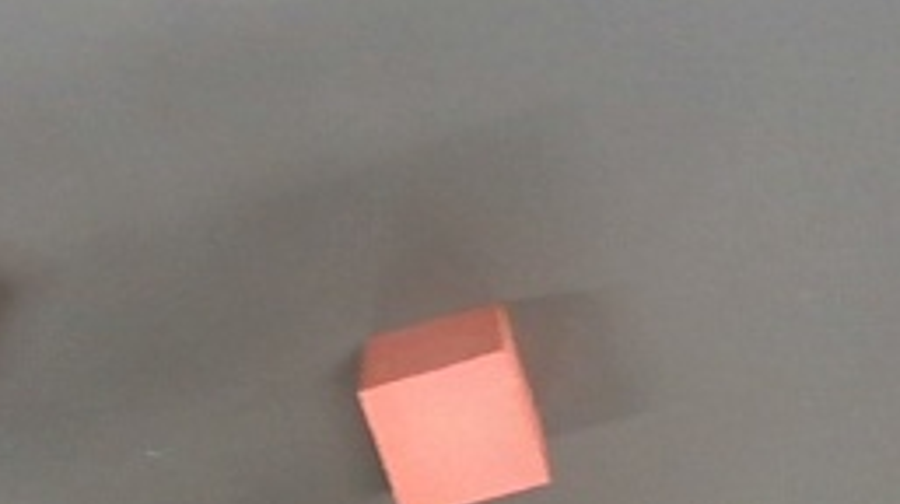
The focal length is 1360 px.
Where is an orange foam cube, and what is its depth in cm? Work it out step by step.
Pixel: (457, 414)
Edge pixels: (424, 320), (476, 501)
Span in pixels = sqrt((476 - 424)**2 + (501 - 320)**2) = 188 px
Real span ~ 7.9 cm
Depth = focal length * real span / span in pixels = 1360 * 7.9 / 188 = 57.1 cm
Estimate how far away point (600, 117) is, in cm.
58.0
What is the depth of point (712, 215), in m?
0.585
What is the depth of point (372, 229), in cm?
59.3
